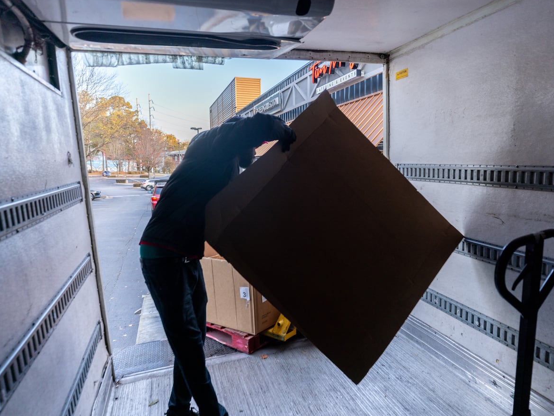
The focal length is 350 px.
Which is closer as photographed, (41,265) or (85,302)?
(41,265)

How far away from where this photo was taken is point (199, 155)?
1692 mm

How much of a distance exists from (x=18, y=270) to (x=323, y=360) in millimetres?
2116

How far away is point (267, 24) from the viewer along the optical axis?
1.61 m

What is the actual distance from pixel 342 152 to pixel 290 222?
1.21 ft

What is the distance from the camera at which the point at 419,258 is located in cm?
134

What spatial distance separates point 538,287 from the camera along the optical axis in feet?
3.76

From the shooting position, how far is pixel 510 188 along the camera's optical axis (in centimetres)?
197

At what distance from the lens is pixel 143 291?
508 centimetres

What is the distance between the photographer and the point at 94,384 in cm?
211

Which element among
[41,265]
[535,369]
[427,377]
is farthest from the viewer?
[427,377]

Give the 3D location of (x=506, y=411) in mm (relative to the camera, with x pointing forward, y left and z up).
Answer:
(1974, -1357, -1203)

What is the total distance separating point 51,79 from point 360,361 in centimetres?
205

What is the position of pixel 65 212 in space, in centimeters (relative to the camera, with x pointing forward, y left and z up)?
(194, 111, -3)

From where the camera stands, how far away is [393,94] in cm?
305

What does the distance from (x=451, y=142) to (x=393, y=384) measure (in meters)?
1.72

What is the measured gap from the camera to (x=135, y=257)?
7.15 m

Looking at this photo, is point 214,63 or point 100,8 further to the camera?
point 214,63

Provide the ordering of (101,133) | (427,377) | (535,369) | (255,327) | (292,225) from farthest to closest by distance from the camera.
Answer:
1. (101,133)
2. (255,327)
3. (427,377)
4. (535,369)
5. (292,225)

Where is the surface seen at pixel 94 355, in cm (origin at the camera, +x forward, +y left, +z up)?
(217, 110, -90)

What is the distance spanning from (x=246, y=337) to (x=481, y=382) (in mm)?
1715

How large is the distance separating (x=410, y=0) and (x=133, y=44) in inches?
60.0

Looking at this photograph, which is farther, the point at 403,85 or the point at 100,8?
the point at 403,85
